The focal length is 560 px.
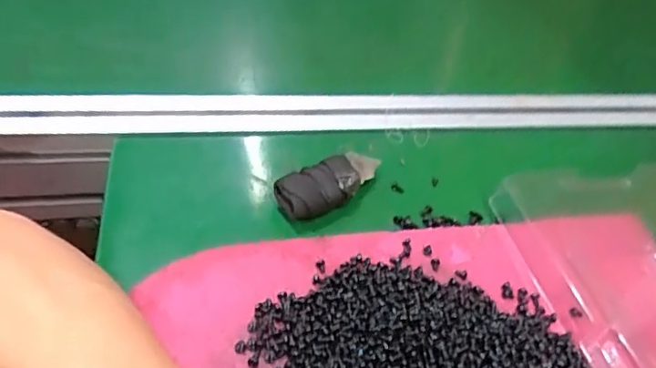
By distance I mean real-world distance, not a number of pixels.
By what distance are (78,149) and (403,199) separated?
214 mm

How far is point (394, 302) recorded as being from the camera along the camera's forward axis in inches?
10.66

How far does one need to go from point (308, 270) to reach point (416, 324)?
0.209 ft

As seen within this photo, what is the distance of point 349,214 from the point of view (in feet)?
1.087

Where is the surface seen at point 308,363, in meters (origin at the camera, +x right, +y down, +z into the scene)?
(-0.009, 0.081, 0.251)

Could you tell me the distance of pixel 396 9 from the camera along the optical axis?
1.187m

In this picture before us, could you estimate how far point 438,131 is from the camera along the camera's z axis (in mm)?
397

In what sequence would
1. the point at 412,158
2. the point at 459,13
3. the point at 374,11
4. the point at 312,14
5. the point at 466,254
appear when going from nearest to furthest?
1. the point at 466,254
2. the point at 412,158
3. the point at 312,14
4. the point at 374,11
5. the point at 459,13

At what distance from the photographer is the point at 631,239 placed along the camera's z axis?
0.337 metres

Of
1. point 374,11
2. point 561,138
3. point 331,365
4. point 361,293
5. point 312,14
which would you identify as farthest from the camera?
point 374,11

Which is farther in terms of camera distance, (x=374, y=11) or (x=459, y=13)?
(x=459, y=13)

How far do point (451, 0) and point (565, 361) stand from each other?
3.591 feet

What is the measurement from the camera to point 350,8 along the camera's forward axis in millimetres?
1091

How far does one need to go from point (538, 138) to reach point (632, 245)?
102 millimetres

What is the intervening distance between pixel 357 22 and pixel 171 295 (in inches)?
37.71

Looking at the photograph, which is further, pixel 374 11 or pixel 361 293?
pixel 374 11

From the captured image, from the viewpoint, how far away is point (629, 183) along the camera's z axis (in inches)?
14.22

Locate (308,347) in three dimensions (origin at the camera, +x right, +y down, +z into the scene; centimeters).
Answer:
(-0.9, 7.5, 25.7)

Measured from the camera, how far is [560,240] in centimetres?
33.2

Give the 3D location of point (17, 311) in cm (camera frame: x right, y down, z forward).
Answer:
(-11.6, 4.8, 21.0)

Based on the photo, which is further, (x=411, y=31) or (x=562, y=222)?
(x=411, y=31)

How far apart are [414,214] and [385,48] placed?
0.983m

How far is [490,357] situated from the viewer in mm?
257
